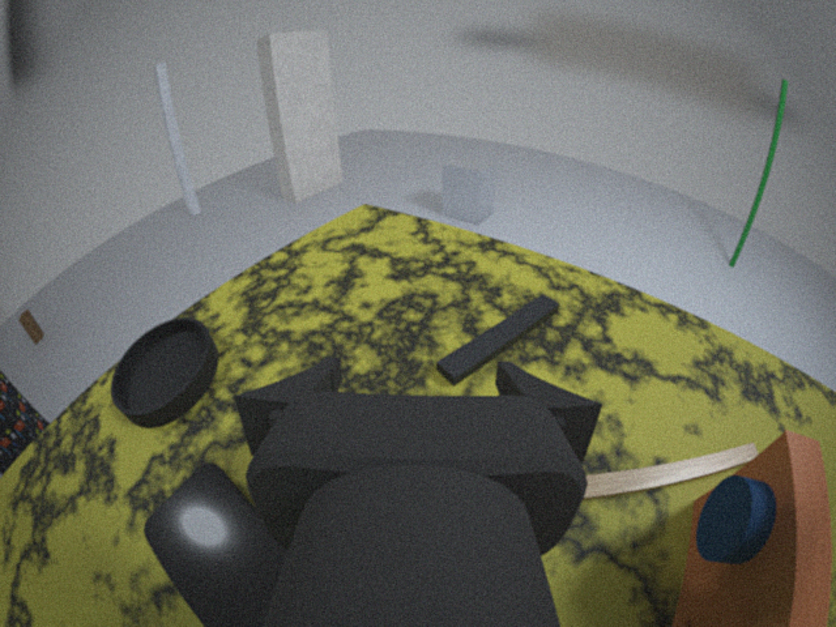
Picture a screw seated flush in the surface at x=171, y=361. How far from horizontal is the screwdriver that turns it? 90°
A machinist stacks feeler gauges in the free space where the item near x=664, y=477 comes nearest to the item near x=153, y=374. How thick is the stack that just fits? 9.2 inches
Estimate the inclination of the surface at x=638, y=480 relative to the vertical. 90°
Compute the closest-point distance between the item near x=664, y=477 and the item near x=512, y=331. 3.3 inches
